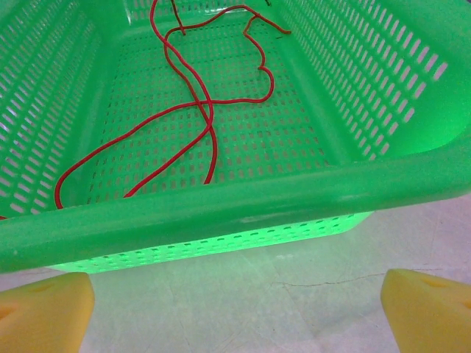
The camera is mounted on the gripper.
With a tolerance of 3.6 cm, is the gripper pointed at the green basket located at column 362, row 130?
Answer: No
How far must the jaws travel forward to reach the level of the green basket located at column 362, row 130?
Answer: Still 0.11 m.
